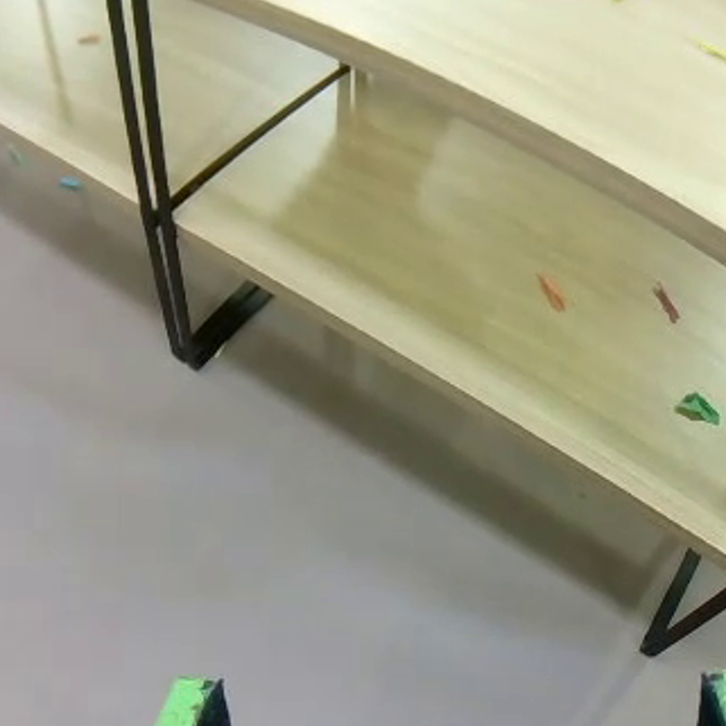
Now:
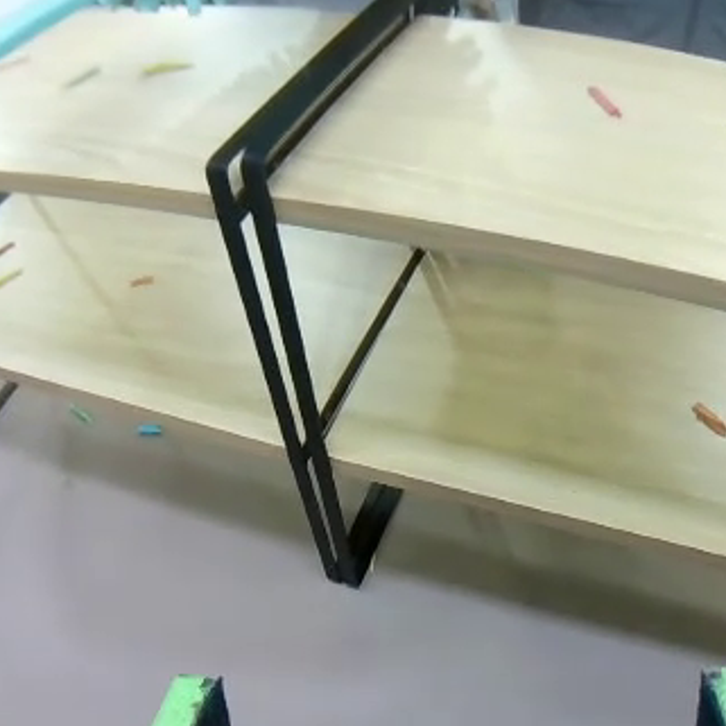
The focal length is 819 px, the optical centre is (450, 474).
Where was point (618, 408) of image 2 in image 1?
[463, 254]
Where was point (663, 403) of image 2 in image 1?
[510, 263]
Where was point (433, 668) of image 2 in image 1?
[237, 462]
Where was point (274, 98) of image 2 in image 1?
out of view
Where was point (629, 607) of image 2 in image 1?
[444, 464]
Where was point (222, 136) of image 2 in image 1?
out of view
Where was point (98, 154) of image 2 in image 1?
out of view
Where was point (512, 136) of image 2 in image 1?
out of view
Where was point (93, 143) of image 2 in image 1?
out of view
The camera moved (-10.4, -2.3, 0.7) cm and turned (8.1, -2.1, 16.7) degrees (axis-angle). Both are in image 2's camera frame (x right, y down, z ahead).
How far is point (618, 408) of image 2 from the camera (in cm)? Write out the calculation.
Match in image 1: (463, 254)
Lens distortion: small
Corrected for the turn = (463, 254) rotated by (-8.1, 2.1, -16.7) degrees = (446, 374)
Shift in x = 446 − 618 = -172 px
Pixels from centre = 446 − 450 = -4 px
Depth = (focal length × move right − pixels from centre × move ahead) ÷ shift = (819 × (-10.4) − (-4) × 0.7) ÷ (-172) = (-8517.6 − (-2.8)) ÷ (-172) = -8514.8 ÷ (-172) = 49.5 cm
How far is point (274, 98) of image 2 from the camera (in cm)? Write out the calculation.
Match in image 1: out of view, so can't triangulate
Depth by eye ≈ 35.0 cm
